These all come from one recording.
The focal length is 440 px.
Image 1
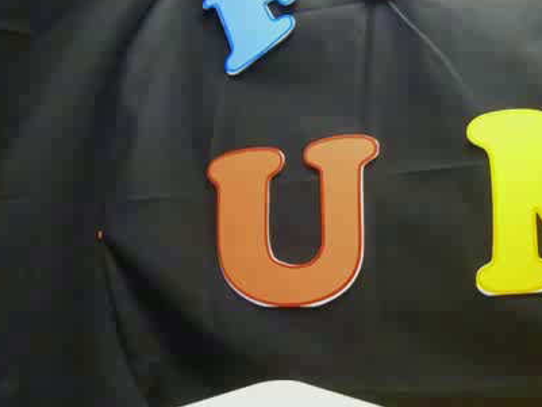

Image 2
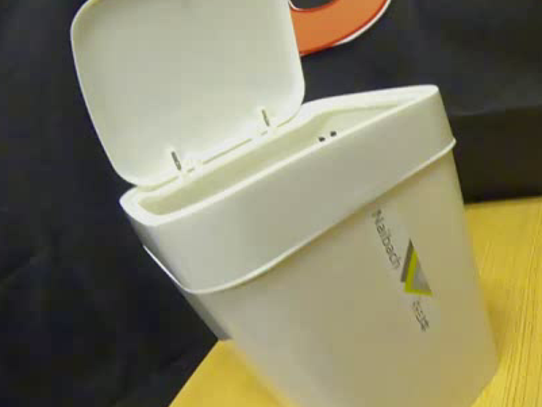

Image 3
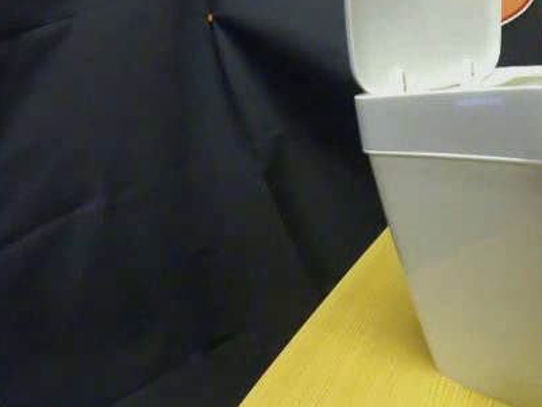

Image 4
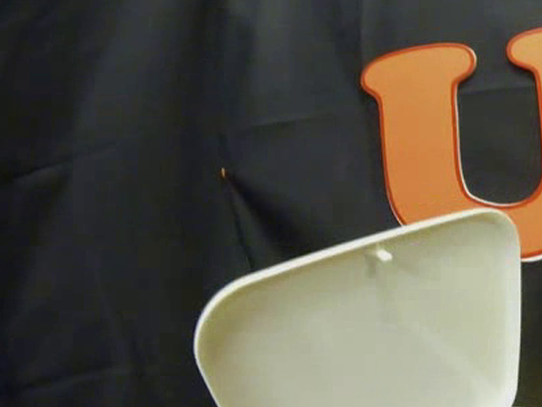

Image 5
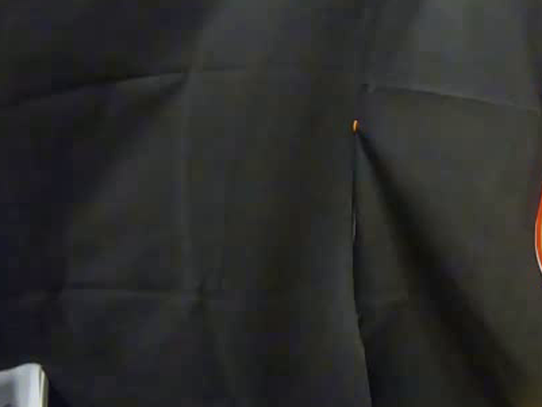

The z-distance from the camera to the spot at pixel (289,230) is 0.647m.
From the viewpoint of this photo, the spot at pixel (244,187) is 0.635m away.
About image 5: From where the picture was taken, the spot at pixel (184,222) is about 0.656m away.
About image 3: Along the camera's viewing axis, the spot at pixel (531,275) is 0.219m out.
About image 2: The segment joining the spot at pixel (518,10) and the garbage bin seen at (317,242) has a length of 0.434m.
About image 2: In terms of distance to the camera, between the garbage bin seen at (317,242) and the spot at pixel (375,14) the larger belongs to the spot at pixel (375,14).
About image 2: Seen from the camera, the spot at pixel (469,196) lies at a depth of 0.603m.
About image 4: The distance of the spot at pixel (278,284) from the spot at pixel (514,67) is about 0.398m.
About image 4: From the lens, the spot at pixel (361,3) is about 0.561m away.
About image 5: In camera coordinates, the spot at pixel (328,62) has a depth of 0.588m.
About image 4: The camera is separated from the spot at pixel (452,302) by 0.213m.
